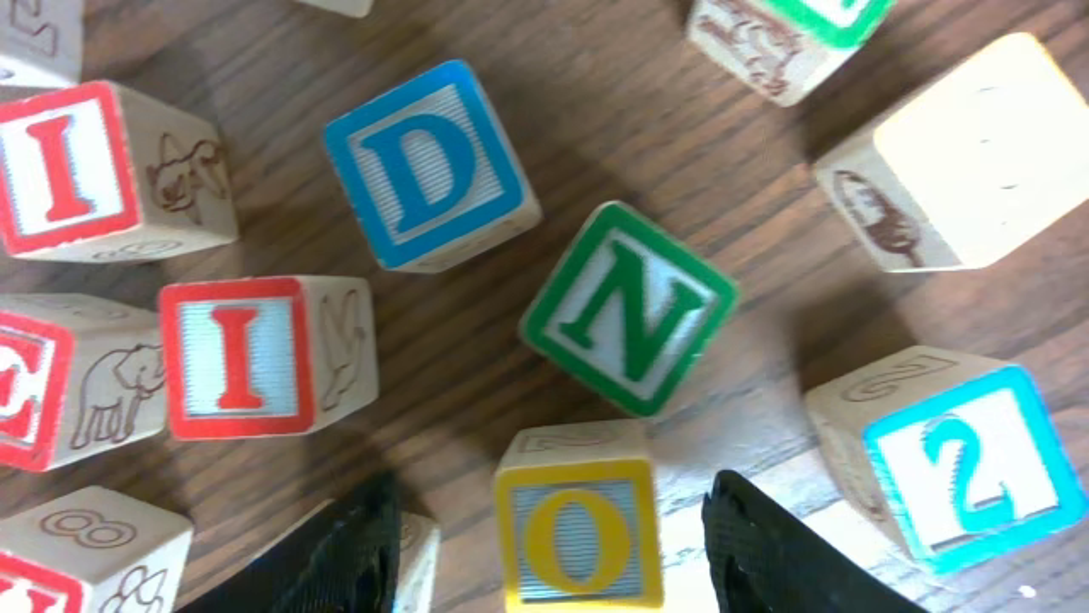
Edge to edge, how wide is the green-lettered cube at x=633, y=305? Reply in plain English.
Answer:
The breadth of the green-lettered cube at x=633, y=305 is about 29 millimeters.
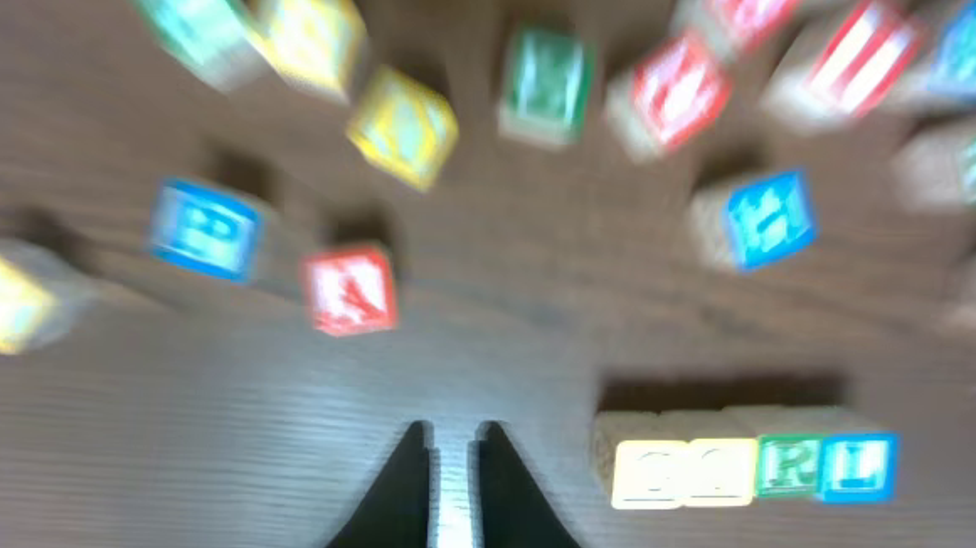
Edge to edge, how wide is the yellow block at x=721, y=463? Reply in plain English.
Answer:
The breadth of the yellow block at x=721, y=463 is about 30 millimeters.
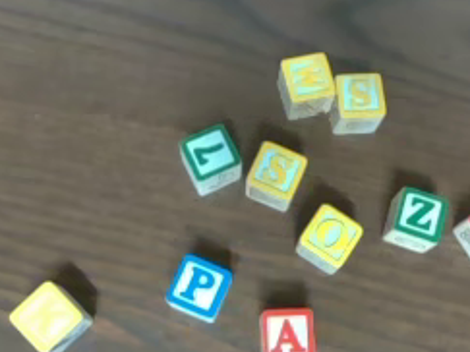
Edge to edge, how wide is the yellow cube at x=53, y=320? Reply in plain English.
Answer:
The breadth of the yellow cube at x=53, y=320 is about 35 millimeters.
